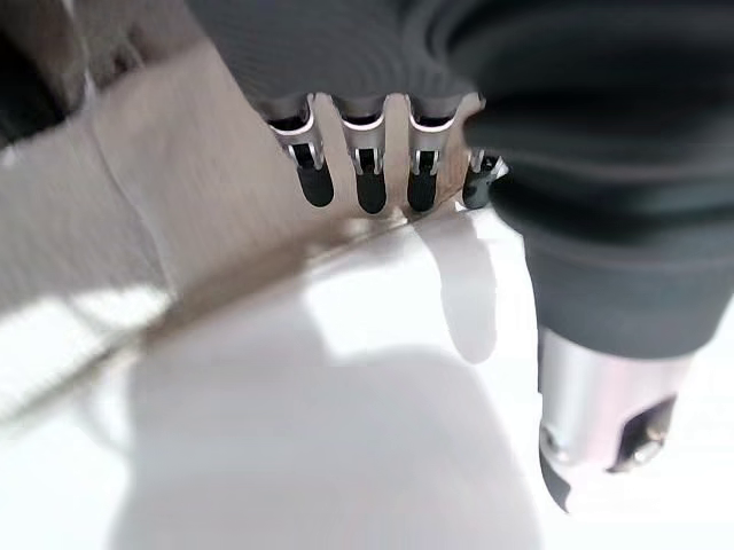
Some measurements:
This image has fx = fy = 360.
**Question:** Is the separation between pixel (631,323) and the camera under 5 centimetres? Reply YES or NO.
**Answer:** NO

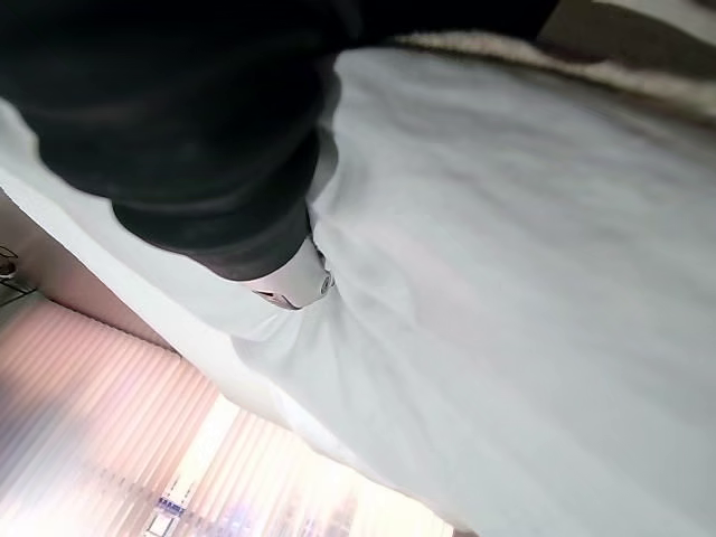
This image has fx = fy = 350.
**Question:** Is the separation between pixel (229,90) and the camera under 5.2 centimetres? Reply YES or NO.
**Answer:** NO

